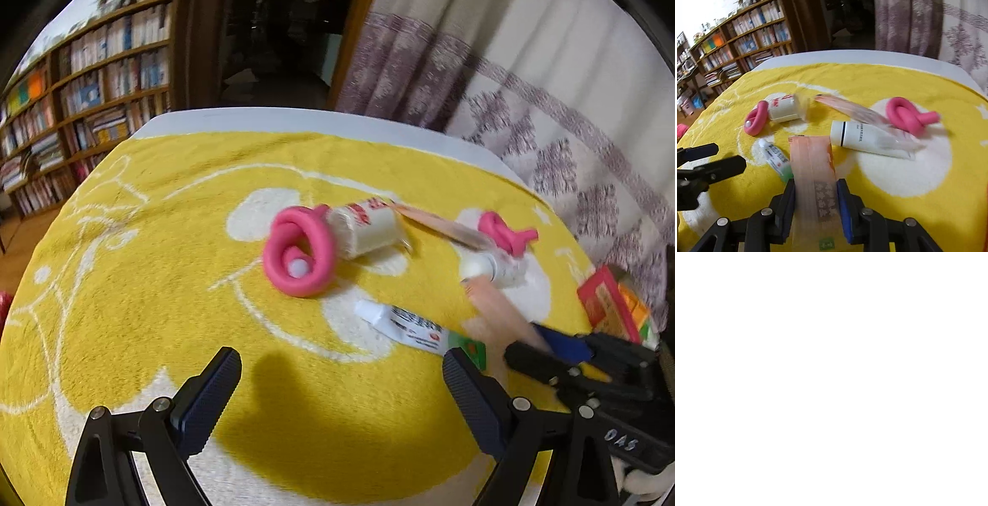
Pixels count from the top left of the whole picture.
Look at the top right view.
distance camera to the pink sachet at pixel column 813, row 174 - 11.3 cm
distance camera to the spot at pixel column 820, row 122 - 20.5 cm
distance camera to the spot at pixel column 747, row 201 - 12.8 cm
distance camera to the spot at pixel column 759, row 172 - 15.6 cm
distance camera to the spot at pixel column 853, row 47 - 234.2 cm
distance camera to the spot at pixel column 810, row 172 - 11.4 cm
